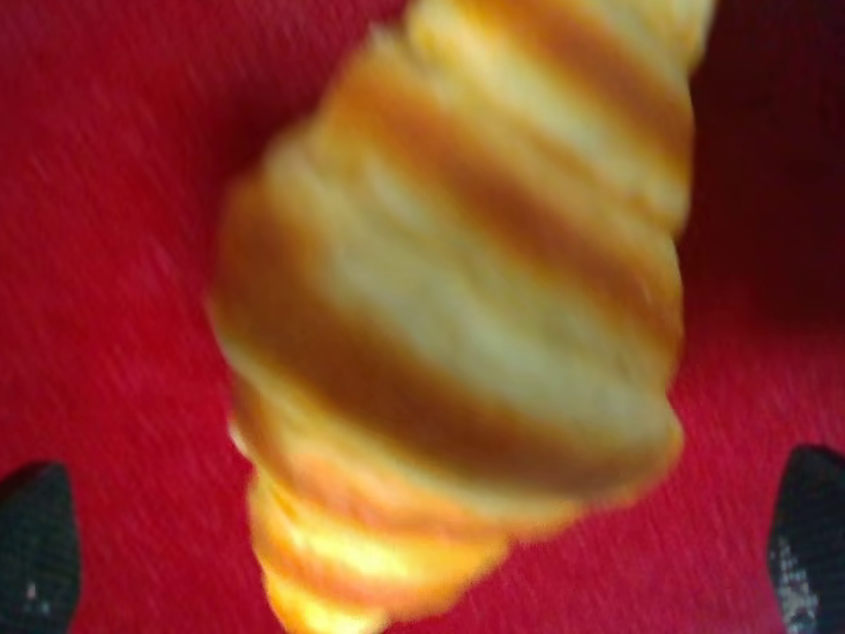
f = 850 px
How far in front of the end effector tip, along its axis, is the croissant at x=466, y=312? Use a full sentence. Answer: The approach-axis offset between the TCP and the croissant at x=466, y=312 is 0.011 metres.
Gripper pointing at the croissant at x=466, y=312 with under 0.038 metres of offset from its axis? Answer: yes
